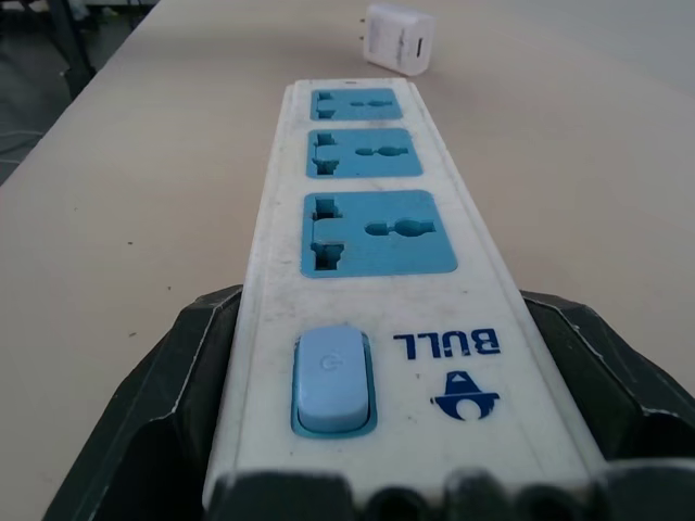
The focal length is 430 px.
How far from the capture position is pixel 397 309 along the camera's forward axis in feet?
0.26

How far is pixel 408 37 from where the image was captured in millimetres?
274

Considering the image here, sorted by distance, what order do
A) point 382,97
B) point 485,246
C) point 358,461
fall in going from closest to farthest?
point 358,461 < point 485,246 < point 382,97

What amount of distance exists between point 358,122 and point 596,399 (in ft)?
0.36

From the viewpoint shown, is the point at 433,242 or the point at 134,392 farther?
the point at 433,242

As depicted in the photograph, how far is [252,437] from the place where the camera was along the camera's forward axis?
6.2cm

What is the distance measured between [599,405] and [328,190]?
0.08 metres

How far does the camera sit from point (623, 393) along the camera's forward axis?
0.200 ft

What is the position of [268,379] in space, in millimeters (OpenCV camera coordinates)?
(-12, 19, 68)

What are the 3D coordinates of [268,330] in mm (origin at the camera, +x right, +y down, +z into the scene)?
(-13, 12, 75)

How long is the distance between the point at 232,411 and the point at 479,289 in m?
0.05

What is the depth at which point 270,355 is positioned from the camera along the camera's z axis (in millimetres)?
71

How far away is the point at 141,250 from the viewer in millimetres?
151

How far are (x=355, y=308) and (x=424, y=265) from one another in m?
0.02

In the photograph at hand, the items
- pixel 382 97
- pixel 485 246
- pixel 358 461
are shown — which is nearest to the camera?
pixel 358 461

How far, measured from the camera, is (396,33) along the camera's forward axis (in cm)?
27.8

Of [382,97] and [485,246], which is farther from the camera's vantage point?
[382,97]

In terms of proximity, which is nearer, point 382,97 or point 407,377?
point 407,377

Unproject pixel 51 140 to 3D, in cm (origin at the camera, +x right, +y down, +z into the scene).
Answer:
(-14.6, -6.0, 21.3)

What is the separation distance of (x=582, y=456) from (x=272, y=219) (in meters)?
0.08

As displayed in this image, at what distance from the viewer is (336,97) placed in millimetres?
162

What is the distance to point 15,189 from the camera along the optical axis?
179 mm

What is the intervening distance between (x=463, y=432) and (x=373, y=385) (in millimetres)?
15
